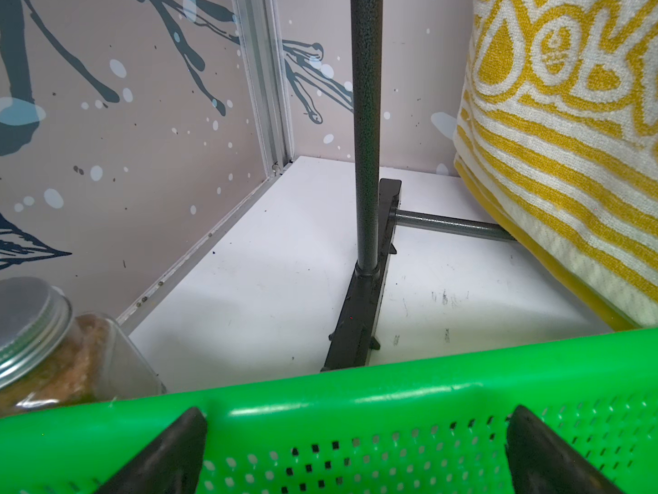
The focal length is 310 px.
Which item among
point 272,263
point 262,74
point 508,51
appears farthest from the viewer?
point 262,74

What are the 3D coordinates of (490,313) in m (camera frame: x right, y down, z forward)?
(0.135, 0.051, 0.244)

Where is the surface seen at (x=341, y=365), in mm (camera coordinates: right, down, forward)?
(9, 71, 198)

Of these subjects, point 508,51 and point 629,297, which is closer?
point 629,297

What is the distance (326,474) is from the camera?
0.116 metres

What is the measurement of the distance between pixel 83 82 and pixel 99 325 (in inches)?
8.57

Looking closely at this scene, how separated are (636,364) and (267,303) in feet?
0.765

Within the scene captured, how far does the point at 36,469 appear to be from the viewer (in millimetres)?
108

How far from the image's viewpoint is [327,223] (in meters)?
0.351

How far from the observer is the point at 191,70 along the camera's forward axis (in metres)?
0.360

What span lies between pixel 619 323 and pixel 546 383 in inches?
5.59

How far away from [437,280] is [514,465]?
0.640 feet

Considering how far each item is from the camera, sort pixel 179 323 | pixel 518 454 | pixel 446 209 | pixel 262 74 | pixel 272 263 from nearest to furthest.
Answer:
pixel 518 454, pixel 179 323, pixel 272 263, pixel 446 209, pixel 262 74

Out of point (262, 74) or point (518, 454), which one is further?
point (262, 74)

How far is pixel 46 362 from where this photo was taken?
12.6 cm

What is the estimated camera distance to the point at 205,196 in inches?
16.36

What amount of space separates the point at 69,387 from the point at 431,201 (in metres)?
0.349

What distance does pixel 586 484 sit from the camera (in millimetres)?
61

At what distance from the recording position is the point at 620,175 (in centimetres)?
16.5

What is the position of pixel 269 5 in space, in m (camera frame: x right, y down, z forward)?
(-0.077, -0.299, 0.413)

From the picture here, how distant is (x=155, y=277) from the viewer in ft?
1.187

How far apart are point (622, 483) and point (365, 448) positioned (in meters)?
0.125
